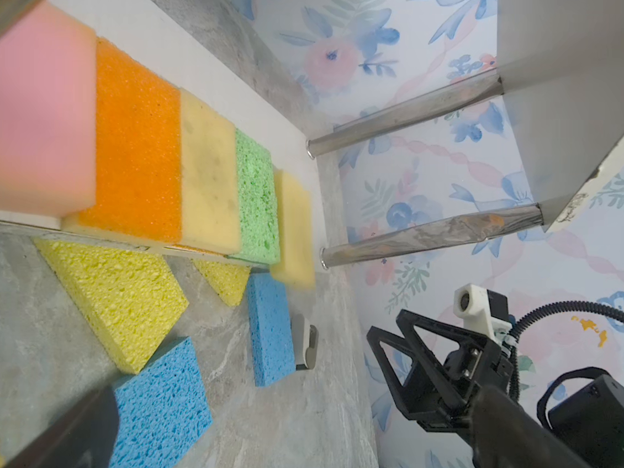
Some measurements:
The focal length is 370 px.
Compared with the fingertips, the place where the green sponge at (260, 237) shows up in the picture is higher.
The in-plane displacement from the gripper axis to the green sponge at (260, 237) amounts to 3.2 cm to the left and 10.3 cm down.
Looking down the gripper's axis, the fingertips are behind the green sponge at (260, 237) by 22.8 cm.
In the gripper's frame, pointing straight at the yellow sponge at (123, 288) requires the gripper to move down.
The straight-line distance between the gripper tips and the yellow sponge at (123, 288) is 22.9 cm.
